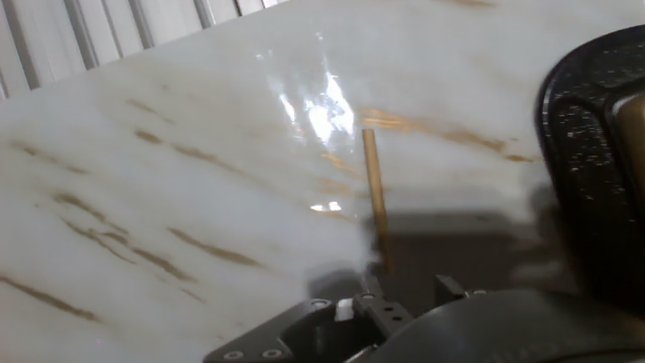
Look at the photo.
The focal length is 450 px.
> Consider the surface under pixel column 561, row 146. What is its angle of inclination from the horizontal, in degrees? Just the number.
3
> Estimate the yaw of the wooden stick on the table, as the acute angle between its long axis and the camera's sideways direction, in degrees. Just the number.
82
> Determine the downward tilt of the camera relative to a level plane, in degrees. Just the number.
86
